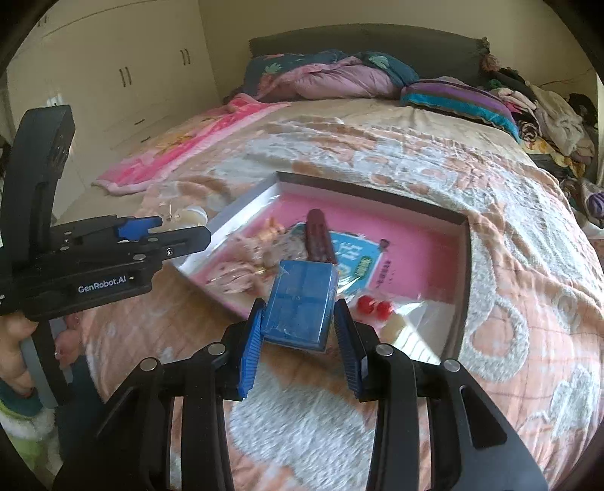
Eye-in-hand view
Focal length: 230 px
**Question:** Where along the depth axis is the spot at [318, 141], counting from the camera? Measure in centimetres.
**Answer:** The camera is 53.3 centimetres from the spot at [318, 141].

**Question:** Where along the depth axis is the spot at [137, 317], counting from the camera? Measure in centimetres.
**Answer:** The camera is 23.5 centimetres from the spot at [137, 317].

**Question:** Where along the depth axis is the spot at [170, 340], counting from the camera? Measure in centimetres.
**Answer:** The camera is 21.2 centimetres from the spot at [170, 340].

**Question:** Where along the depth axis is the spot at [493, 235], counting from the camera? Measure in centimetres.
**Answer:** The camera is 24.4 centimetres from the spot at [493, 235].

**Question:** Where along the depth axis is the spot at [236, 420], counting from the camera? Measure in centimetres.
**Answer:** The camera is 15.4 centimetres from the spot at [236, 420].

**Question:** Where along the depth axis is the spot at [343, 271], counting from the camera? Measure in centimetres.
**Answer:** The camera is 24.4 centimetres from the spot at [343, 271].

